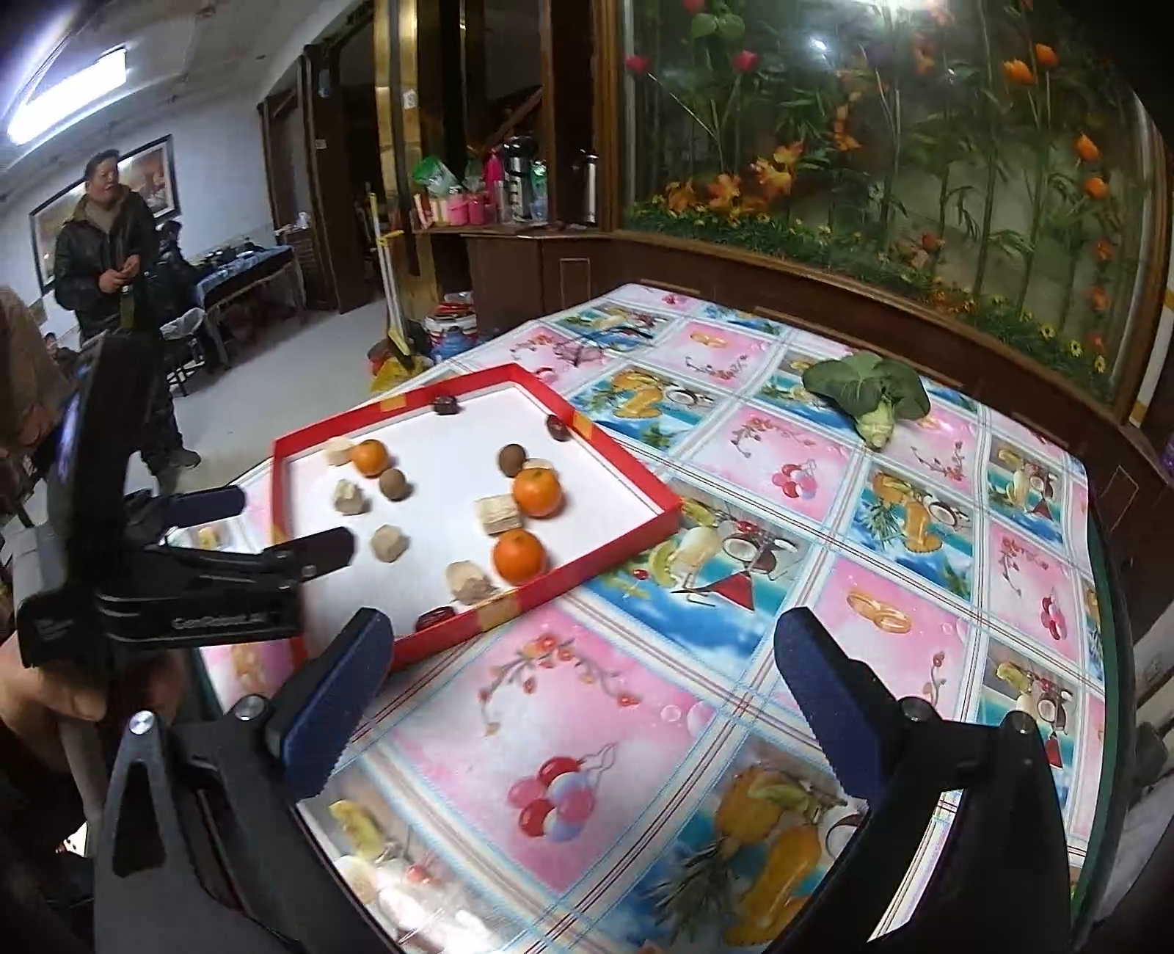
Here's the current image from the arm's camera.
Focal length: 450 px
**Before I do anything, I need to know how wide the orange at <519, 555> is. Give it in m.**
0.031 m

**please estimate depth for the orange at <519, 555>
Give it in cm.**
25.7 cm

